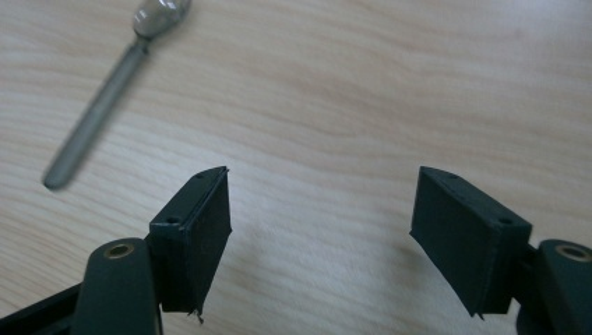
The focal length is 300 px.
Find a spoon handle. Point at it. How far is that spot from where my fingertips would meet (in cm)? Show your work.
Where the fingertips would meet: at (319, 185), depth ≈ 11.2 cm
Spoon handle: at (70, 155), depth ≈ 13.9 cm
Ahead = object depth - fingertip depth = 13.9 - 11.2 = 2.7 cm
Right of the fingertips ≈ -11.3 cm
Down from the fingertips ≈ -1.2 cm
Distance = √(ahead² + right² + down²) = √(2.7² + (-11.3)² + (-1.2)²) = 11.7 cm
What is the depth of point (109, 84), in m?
0.154
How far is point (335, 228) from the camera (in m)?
0.119
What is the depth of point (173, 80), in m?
0.159
